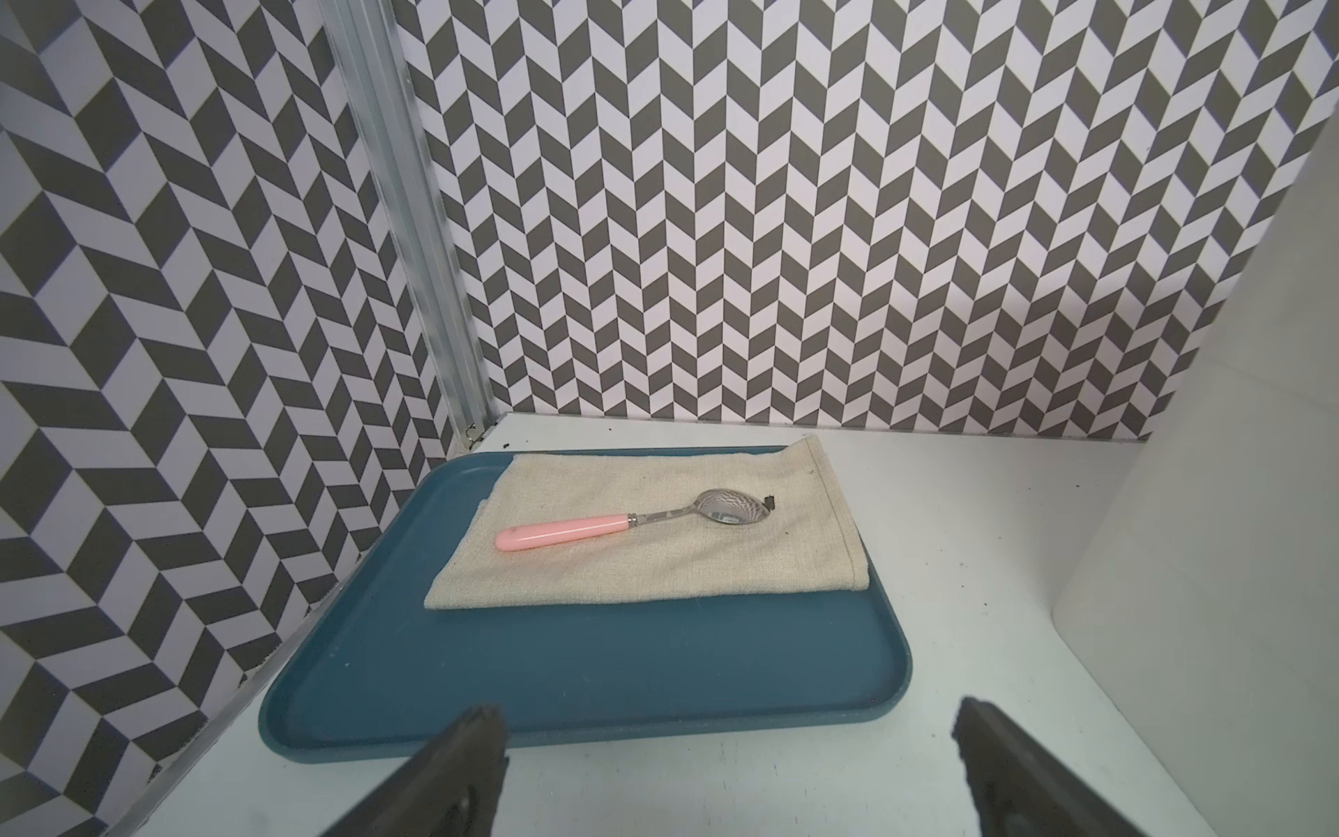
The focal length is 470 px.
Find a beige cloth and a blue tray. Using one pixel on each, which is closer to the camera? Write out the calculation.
Beige cloth: at (690, 556), depth ≈ 29.5 cm
Blue tray: at (593, 672), depth ≈ 24.5 cm
Depths: 24.5 < 29.5
Answer: blue tray
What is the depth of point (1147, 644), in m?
0.218
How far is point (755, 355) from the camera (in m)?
0.482
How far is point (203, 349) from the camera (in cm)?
26.6
